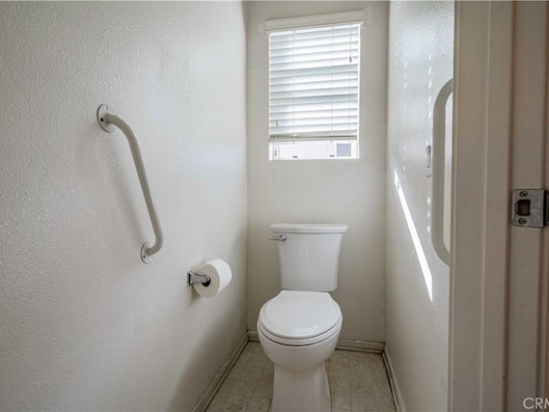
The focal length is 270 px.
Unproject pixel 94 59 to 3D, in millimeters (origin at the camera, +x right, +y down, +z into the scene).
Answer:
(-459, -375, 714)

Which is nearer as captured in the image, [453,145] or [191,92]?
[453,145]

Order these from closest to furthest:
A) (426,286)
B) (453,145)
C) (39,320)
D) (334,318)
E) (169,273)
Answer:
(453,145) < (39,320) < (426,286) < (169,273) < (334,318)

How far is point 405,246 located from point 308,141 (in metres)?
0.96

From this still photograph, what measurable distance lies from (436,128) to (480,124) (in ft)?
0.30

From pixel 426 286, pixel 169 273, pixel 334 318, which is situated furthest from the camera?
pixel 334 318

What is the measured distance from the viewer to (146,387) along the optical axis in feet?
2.96

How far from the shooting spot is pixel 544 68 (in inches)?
16.1

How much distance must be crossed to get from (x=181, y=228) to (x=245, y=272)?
0.86 meters

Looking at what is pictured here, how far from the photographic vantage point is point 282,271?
5.42ft

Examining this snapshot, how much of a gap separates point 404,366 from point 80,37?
62.3 inches

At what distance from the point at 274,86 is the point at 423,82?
1142 millimetres

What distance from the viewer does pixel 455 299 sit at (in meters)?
0.47

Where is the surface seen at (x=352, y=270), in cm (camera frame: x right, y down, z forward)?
(51, 42, 174)

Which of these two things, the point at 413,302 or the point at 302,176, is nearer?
the point at 413,302

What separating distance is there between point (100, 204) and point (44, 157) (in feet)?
0.56

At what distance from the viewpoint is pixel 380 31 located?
1.65m

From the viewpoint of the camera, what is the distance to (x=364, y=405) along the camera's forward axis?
4.19 ft

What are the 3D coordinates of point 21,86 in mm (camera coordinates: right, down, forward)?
(-503, -239, 564)

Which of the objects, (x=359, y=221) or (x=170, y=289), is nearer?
(x=170, y=289)

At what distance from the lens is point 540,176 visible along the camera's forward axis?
42cm

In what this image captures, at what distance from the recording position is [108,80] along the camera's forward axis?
0.76 m

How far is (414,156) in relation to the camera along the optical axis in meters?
1.01
